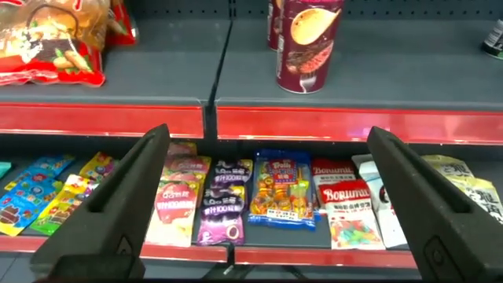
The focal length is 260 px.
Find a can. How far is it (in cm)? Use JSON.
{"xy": [310, 16], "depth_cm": 26.3}
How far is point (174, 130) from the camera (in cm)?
32.5
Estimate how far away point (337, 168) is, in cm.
73.8
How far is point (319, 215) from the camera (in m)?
0.648
